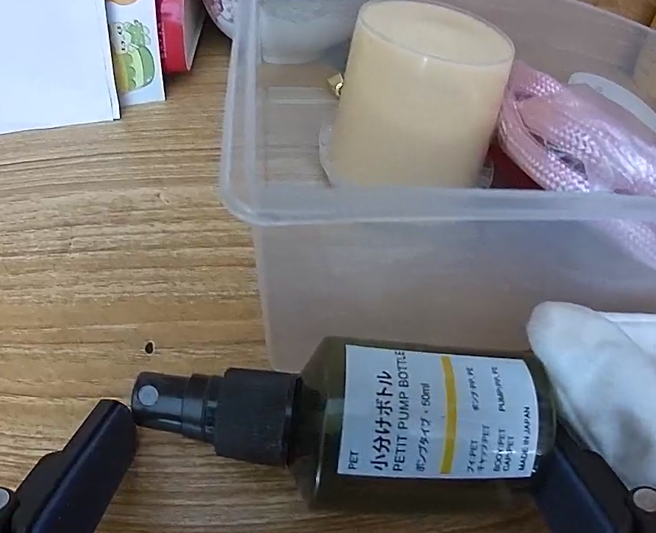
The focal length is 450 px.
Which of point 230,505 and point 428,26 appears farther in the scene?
point 428,26

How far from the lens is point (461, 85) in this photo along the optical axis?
0.395 feet

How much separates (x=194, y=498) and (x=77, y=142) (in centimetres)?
16.4

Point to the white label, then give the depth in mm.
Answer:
(418,425), 82 mm

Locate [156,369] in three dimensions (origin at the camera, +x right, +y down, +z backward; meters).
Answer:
(-0.050, 0.030, -0.124)

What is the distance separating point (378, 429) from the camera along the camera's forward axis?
0.267 feet

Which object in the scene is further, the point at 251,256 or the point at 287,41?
the point at 287,41

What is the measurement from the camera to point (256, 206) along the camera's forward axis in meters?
0.067

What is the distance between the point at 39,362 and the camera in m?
0.119

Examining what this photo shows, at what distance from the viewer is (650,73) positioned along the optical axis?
215 millimetres

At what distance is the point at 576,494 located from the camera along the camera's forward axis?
0.069 metres

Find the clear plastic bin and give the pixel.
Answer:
(506, 242)

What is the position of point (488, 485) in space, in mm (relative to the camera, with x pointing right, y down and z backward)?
(33, 44, -80)

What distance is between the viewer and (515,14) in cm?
18.8

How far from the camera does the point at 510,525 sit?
10.5 centimetres

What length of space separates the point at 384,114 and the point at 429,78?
0.019m

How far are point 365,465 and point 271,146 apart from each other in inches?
5.68

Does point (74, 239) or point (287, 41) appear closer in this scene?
point (74, 239)

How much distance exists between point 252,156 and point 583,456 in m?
0.087
